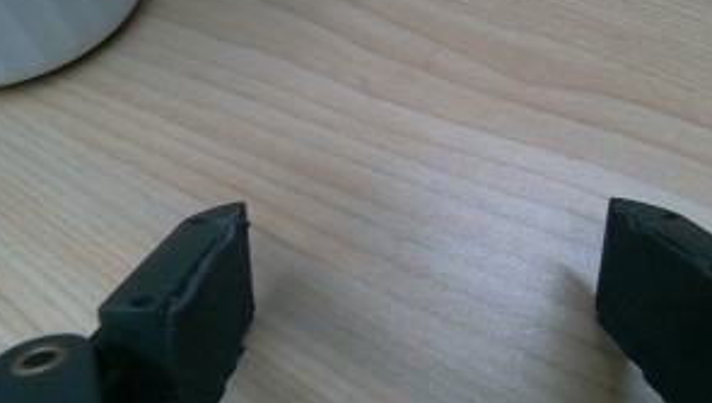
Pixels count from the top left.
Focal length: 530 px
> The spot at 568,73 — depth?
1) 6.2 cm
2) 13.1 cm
2
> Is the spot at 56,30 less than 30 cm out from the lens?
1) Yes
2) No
1
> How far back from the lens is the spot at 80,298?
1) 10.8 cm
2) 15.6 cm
1
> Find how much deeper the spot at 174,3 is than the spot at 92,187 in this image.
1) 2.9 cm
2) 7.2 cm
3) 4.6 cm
1
